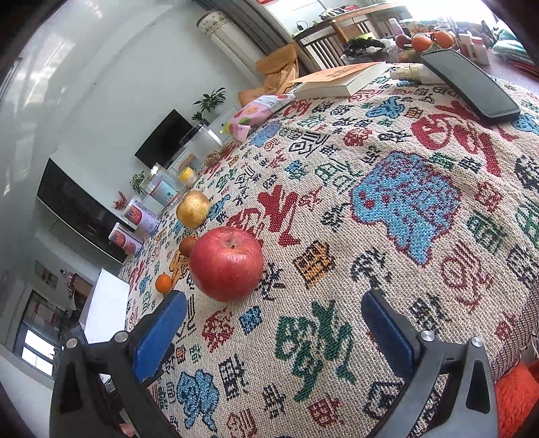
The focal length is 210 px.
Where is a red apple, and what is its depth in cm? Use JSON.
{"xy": [225, 259], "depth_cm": 15.7}
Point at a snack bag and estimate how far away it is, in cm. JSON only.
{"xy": [257, 111], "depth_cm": 46.2}
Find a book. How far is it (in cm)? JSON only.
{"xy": [349, 81], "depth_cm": 28.0}
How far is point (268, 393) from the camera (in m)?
0.12
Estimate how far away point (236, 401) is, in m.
0.13
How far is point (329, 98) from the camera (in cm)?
34.2
